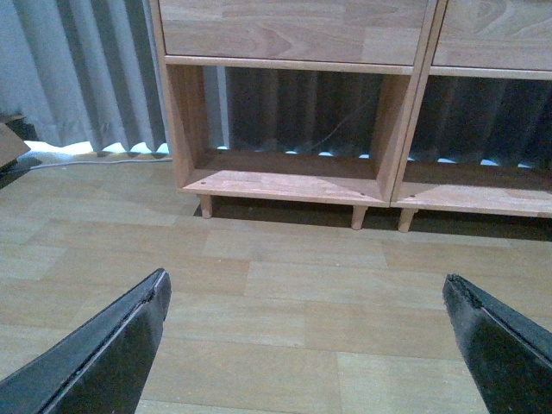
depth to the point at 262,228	1.049 m.
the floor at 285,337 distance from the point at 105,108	1.106 m.
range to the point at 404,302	0.819 m.
